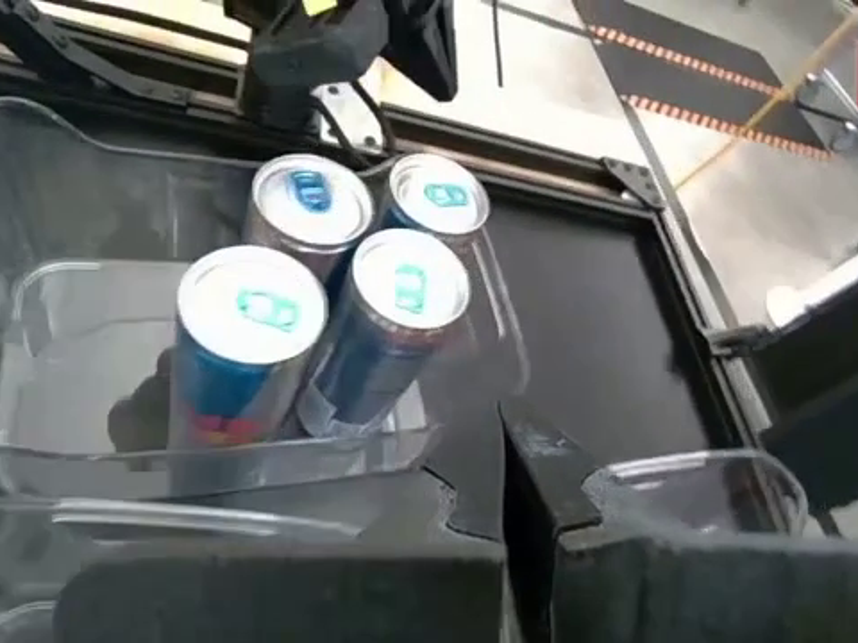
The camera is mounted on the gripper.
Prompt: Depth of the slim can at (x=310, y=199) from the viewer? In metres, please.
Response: Around 0.251 metres

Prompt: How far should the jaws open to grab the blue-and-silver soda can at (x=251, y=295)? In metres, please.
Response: Around 0.048 metres

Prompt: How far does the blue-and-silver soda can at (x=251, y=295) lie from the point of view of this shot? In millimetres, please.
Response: Around 215 millimetres

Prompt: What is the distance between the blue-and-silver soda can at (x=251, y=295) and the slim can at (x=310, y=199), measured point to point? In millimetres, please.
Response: Around 58 millimetres

